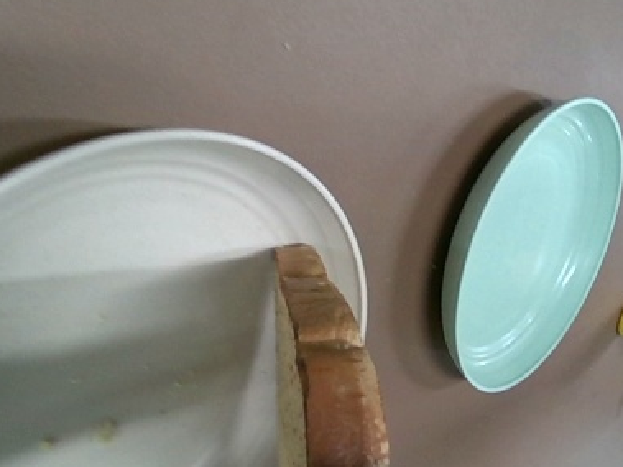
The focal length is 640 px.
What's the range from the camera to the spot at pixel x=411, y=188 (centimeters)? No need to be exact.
33cm.
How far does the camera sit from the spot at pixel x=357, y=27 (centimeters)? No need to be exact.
27cm.
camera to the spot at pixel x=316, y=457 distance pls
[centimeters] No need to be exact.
14cm.
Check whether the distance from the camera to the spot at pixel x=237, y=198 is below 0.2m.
Nope.
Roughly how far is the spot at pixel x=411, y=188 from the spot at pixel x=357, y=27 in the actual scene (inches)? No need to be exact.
4in.
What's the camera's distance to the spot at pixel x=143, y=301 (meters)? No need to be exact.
0.23m.
